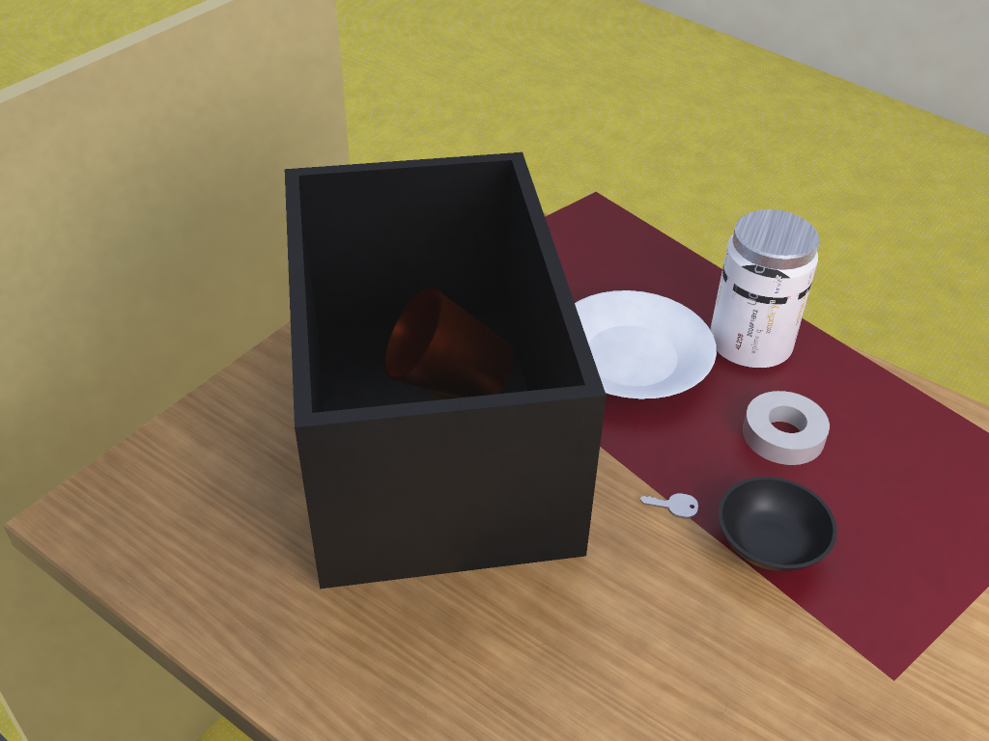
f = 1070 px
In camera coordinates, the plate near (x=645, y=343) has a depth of 0.983 m.
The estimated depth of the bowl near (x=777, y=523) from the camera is 0.831 m.
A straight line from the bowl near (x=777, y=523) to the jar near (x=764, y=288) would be 0.200 m long.
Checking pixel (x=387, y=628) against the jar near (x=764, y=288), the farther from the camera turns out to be the jar near (x=764, y=288).
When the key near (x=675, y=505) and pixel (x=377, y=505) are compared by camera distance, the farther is the key near (x=675, y=505).
